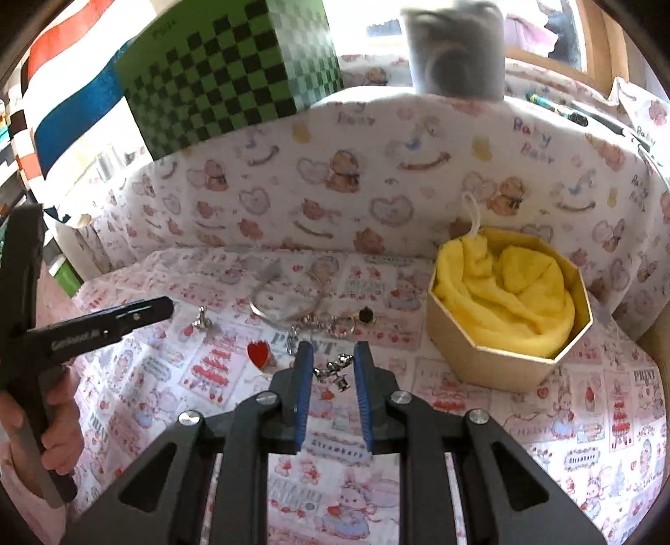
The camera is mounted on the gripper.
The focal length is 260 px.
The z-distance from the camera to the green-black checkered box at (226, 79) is 12.5cm.
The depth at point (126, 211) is 30.4cm.
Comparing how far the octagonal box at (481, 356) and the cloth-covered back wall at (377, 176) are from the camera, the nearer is the octagonal box.
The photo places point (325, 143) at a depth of 17.3cm.
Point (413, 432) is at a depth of 6.1cm.
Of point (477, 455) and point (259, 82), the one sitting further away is point (259, 82).
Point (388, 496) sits 10.4cm from the camera.
